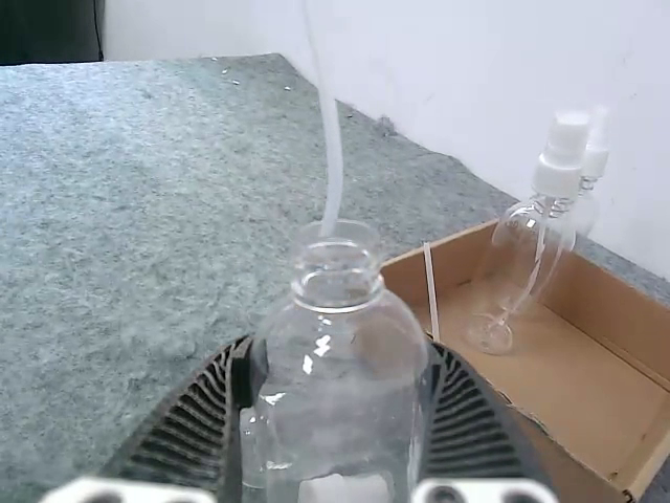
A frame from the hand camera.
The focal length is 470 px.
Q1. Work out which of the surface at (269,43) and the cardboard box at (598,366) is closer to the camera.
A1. Closer: the cardboard box at (598,366)

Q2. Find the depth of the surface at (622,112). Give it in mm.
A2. It's 411 mm away.

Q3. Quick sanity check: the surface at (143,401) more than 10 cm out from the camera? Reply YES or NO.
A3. YES

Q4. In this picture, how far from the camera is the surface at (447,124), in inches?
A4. Maybe 21.2 in.

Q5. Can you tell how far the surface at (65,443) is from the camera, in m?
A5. 0.207 m or so.

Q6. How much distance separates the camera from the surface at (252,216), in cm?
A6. Depth: 37.8 cm.

